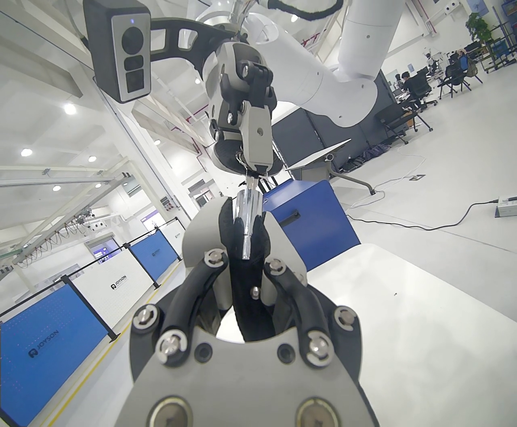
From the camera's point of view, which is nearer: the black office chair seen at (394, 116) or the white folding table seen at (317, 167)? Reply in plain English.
Of the white folding table seen at (317, 167) and the black office chair seen at (394, 116), the one nearer the lens is the white folding table.
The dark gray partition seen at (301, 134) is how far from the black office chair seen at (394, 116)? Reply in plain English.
The dark gray partition seen at (301, 134) lies at a distance from the black office chair seen at (394, 116) of about 170.0cm.
